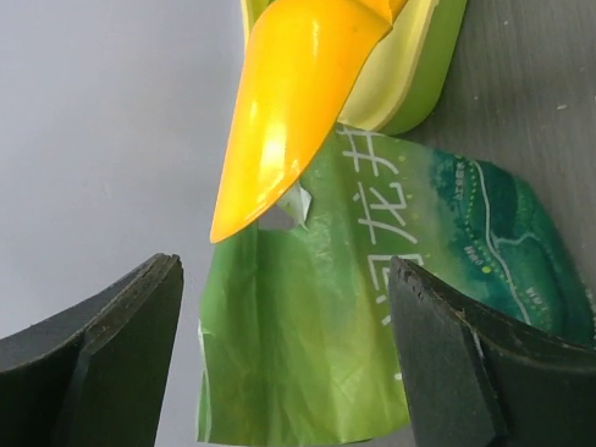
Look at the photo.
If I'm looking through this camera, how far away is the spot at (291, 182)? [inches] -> 6.6
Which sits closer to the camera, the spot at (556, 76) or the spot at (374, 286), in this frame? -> spot at (374, 286)
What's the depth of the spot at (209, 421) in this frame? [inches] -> 7.9
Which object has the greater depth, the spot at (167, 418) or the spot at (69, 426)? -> spot at (167, 418)
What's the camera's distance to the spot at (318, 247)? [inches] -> 11.1
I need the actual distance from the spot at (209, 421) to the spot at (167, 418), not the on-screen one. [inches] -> 19.8
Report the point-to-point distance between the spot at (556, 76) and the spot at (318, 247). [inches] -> 11.0
